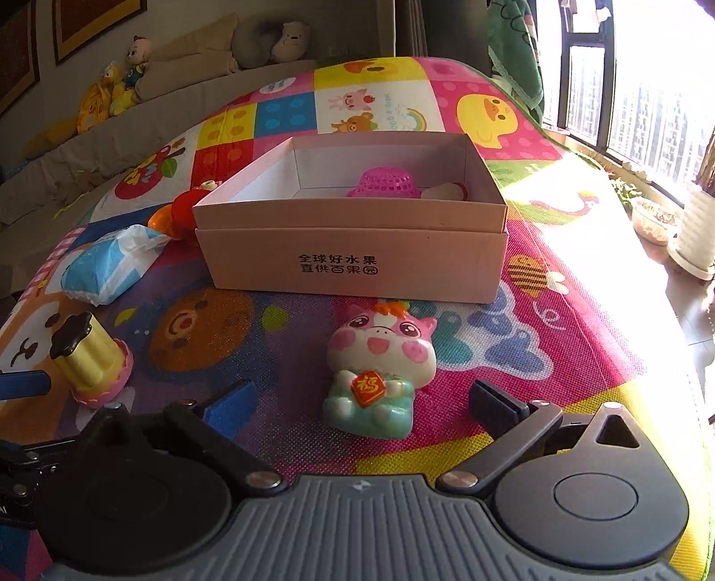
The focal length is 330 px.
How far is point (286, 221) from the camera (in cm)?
19.1
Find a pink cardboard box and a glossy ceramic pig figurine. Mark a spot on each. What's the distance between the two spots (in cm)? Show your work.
Pink cardboard box: pixel (358, 263), depth ~ 19.9 cm
Glossy ceramic pig figurine: pixel (380, 376), depth ~ 12.9 cm
Difference in the image plane ~ 5.3 cm
Depth difference = 19.9 - 12.9 = 7.0 cm
Straight-line distance = sqrt(difference in the image plane**2 + depth difference**2) = sqrt(5.3**2 + 7.0**2) = 8.8 cm
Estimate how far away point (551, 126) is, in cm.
236.0
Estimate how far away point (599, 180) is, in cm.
38.4
